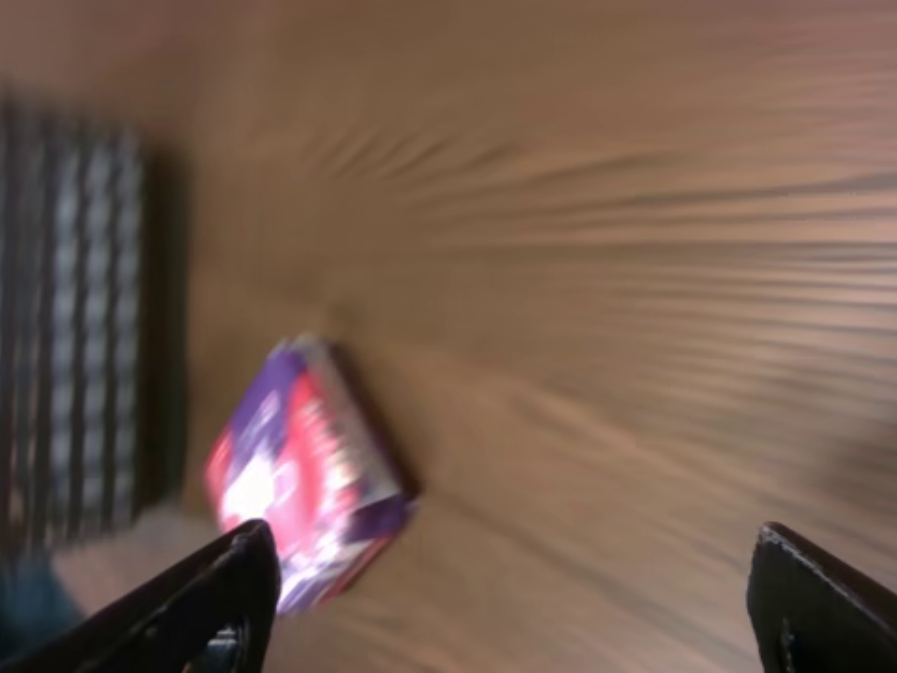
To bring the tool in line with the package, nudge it left.
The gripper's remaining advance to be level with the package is 19.8 centimeters.
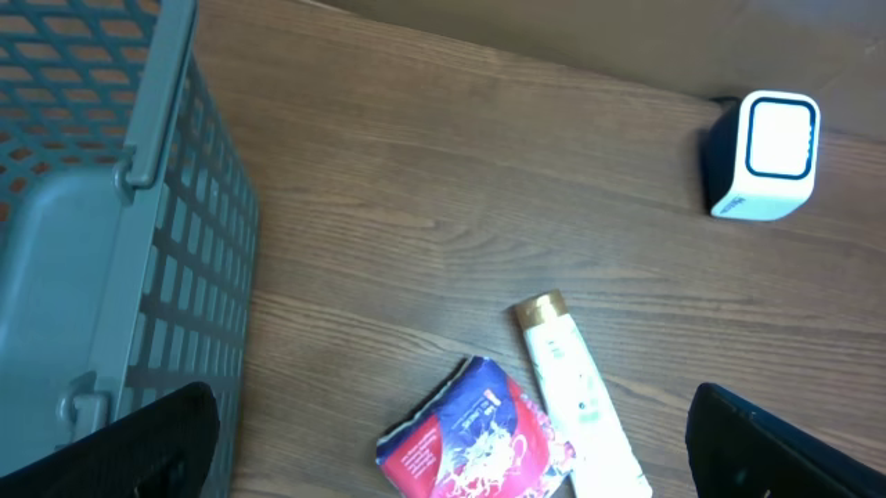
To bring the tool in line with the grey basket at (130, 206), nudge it left.
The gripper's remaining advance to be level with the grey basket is 12.5 centimeters.
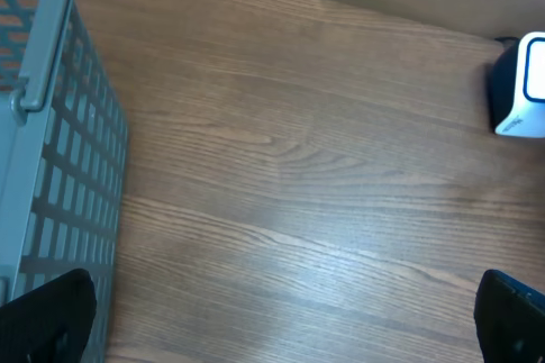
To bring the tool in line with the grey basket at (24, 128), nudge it left.
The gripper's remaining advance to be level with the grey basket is 12.4 centimeters.
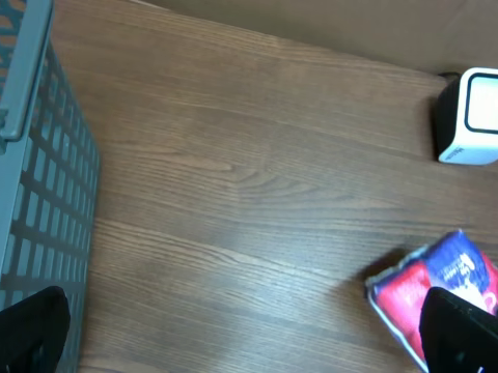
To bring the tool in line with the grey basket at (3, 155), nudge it left.
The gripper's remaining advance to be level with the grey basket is 12.5 centimeters.
